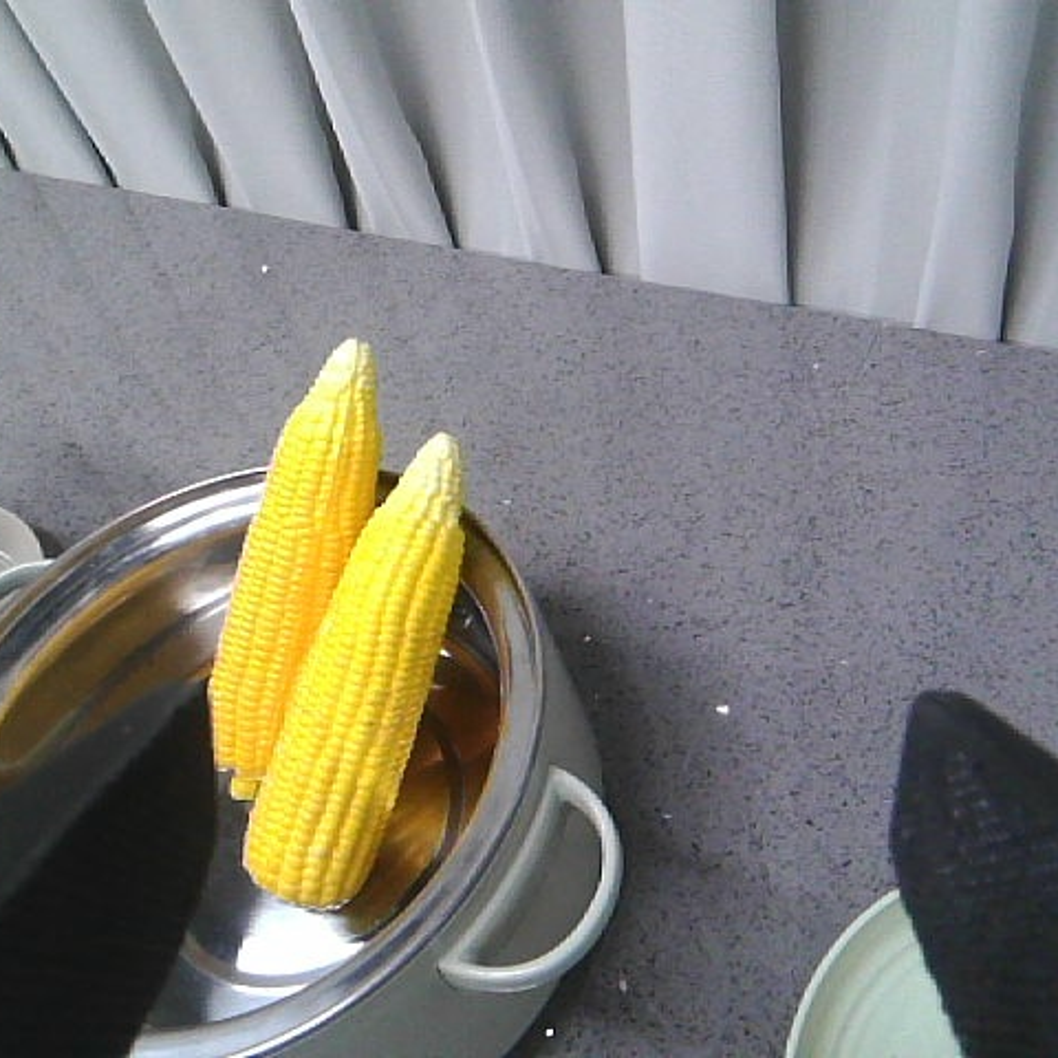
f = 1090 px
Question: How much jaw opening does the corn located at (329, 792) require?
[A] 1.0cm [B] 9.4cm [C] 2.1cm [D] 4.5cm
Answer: [D]

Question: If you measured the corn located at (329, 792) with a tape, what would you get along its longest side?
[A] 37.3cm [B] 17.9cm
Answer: [B]

